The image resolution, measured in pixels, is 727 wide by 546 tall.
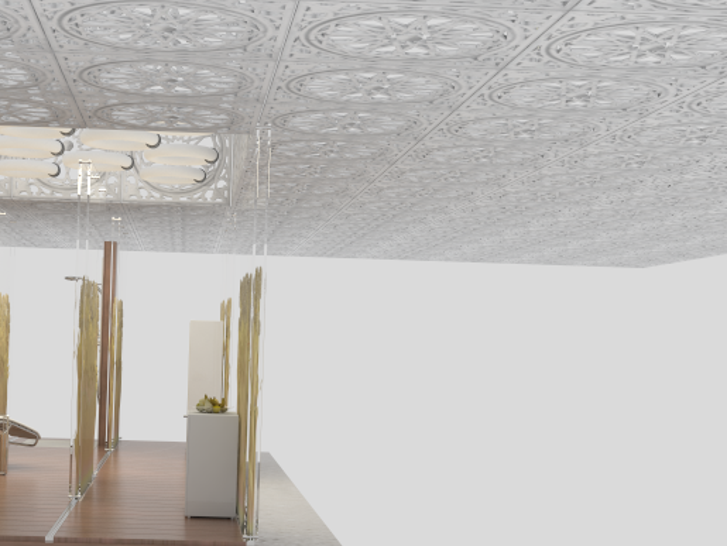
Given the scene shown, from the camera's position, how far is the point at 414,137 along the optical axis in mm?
9441

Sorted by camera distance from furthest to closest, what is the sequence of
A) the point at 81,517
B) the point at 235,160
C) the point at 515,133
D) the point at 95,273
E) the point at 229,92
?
the point at 235,160 > the point at 95,273 > the point at 515,133 > the point at 81,517 > the point at 229,92

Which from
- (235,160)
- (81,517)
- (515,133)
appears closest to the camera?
(81,517)

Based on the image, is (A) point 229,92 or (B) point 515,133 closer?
(A) point 229,92

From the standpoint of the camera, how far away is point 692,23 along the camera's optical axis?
6148mm

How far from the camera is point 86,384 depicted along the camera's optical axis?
960 cm

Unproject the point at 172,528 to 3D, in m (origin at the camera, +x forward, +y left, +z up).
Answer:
(8.09, 1.25, -1.68)

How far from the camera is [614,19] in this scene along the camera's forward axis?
6116 millimetres

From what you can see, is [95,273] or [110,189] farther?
[110,189]

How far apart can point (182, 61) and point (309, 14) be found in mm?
1187

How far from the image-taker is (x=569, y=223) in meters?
15.3

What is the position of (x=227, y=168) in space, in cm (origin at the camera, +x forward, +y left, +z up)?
(1418, 154, 118)

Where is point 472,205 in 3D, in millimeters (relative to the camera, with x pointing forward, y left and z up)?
(13582, -1137, 711)

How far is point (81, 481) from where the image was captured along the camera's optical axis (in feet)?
30.5

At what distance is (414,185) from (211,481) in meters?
4.41

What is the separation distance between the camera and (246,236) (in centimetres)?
871

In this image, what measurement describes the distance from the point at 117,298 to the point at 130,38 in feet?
24.4

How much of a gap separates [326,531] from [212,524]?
1.31 meters

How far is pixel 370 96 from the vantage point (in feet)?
25.9

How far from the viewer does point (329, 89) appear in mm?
7718

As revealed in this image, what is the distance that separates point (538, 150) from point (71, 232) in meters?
9.63

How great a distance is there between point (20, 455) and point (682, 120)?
7617mm

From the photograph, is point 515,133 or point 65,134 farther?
point 65,134
